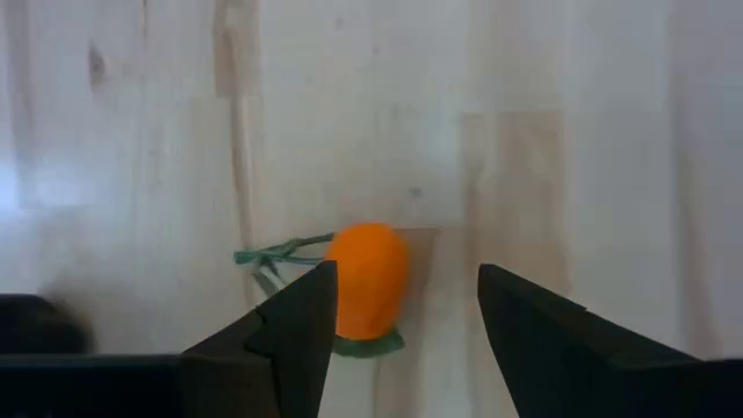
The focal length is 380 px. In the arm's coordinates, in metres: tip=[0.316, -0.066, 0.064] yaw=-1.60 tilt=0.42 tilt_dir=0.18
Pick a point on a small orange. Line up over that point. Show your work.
Small orange: at (367, 250)
Going straight down, the gripper lands at: (410, 268)
Offset right in the picture ~ -0.016 m
Offset up in the picture ~ 0.007 m
Picture right, in the arm's axes = (cos(yaw), sin(yaw)) = (cos(-1.60), sin(-1.60)) = (-0.029, -1.000)
Picture up, in the arm's axes = (-sin(yaw), cos(yaw)) = (1.000, -0.029)
Move = offset right * picture right + offset up * picture up = -0.016 * (-0.029, -1.000) + 0.007 * (1.000, -0.029) = (0.007, 0.016) m
Goal = tip + move = (0.316, -0.066) + (0.007, 0.016) = (0.323, -0.050) m
Length of the move = sqrt(0.007**2 + 0.016**2) = 0.017 m
Lined up to begin with (within 0.02 m)? 0.017 < 0.02, so yes
